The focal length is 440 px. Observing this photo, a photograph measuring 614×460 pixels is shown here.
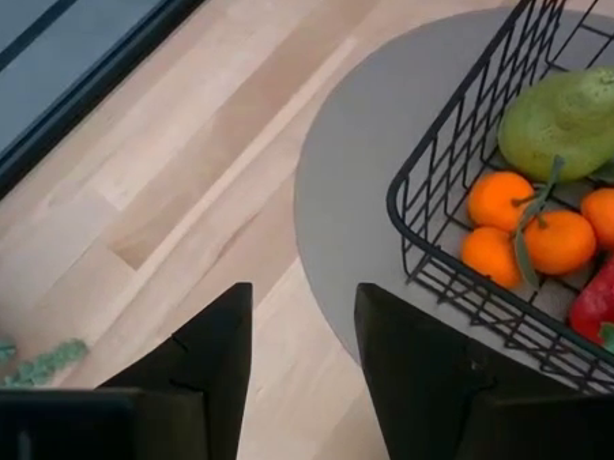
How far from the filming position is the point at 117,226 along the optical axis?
1.180 ft

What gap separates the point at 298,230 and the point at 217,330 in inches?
11.01

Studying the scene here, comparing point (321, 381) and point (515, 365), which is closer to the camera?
point (515, 365)

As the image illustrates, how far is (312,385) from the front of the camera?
12.36 inches

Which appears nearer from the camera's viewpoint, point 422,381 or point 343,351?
point 422,381

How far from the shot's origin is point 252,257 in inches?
13.75

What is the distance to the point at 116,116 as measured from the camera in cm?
40.1

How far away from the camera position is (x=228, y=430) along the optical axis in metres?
0.075

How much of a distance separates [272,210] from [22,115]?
154.2cm

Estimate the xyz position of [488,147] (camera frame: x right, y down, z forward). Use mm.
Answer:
(147, -68, 380)

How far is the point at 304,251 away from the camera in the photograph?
0.350 meters

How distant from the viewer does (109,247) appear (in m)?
0.353

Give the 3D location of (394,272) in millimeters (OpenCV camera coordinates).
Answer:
(65, 32, 343)

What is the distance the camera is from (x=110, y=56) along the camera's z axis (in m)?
0.410

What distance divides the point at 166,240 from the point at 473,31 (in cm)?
33.9

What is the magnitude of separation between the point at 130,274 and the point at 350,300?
0.177 metres

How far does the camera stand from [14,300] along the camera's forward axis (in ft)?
1.099

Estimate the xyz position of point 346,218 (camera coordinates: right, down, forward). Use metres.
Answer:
(0.030, -0.009, 0.359)

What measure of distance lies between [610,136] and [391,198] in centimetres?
18.4

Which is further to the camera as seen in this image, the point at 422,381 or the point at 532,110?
the point at 532,110

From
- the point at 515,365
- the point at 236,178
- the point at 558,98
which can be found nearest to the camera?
the point at 515,365

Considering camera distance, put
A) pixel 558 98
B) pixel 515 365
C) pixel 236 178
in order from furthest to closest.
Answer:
pixel 236 178, pixel 558 98, pixel 515 365

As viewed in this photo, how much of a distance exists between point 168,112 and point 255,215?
0.138 meters
